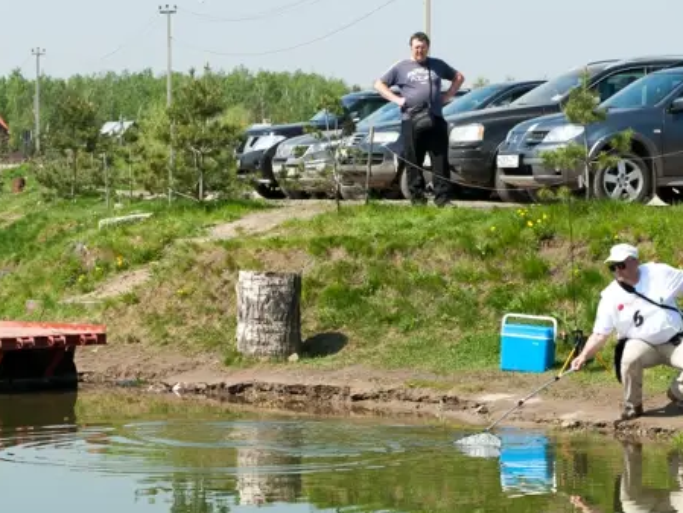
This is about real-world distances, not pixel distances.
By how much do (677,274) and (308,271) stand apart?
6.81m

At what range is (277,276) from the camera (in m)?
20.3

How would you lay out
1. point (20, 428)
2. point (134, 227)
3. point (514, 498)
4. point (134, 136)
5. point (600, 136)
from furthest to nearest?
point (134, 136) > point (134, 227) > point (600, 136) > point (20, 428) > point (514, 498)

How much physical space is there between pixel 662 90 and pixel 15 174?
46.2 m

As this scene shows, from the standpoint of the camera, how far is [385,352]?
65.6 feet

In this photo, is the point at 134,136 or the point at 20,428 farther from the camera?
the point at 134,136

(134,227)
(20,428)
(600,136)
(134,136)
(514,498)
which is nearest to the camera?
(514,498)

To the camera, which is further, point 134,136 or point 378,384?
point 134,136

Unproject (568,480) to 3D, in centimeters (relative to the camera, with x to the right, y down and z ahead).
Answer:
(185, 182, 1443)

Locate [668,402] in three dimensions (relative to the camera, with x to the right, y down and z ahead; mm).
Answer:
(3137, 1403, 17033)

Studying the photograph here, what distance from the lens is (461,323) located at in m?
20.1

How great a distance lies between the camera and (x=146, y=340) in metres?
22.0

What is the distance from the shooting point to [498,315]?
2004cm

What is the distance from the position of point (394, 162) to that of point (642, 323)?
9.87 m

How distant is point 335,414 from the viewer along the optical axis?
59.4 feet

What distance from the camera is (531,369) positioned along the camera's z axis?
61.3ft

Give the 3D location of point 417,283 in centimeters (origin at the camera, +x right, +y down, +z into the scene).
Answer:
(89, 32, 2080)

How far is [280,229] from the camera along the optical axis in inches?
947

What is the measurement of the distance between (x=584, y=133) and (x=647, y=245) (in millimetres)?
2431

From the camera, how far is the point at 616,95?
2261cm

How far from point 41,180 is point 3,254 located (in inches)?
388

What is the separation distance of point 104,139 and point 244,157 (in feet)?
35.1

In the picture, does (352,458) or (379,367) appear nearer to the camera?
(352,458)
